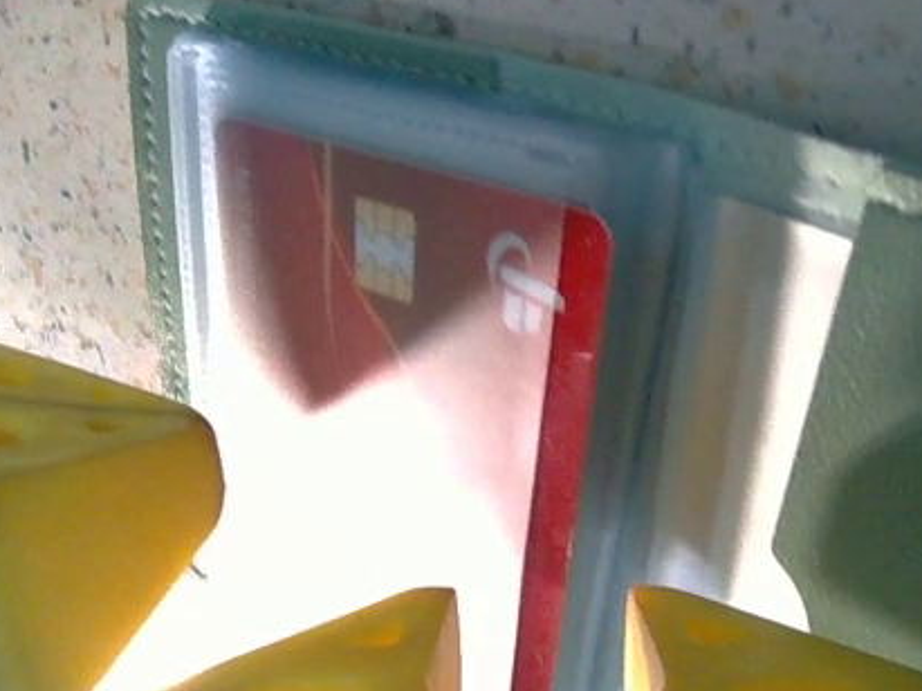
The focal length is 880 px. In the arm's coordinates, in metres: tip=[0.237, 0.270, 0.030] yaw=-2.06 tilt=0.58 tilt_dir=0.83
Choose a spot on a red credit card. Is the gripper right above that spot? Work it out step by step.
Red credit card: at (447, 290)
Going straight down, the gripper lands at: (577, 592)
Error right in the picture ≈ -0.015 m
Error up in the picture ≈ 0.034 m
Picture right, in the arm's axes = (cos(yaw), sin(yaw)) = (cos(-2.06), sin(-2.06)) = (-0.470, -0.883)
Picture up, in the arm's axes = (-sin(yaw), cos(yaw)) = (0.883, -0.470)
Move = error right × picture right + error up × picture up = -0.015 × (-0.470, -0.883) + 0.034 × (0.883, -0.470) = (0.037, -0.003) m
Target = tip + move = (0.237, 0.270) + (0.037, -0.003) = (0.274, 0.267) m
Distance to move = √(0.037² + (-0.003)²) = 0.037 m
Lined up (within 0.02 m)? 0.037 ≥ 0.02, so no
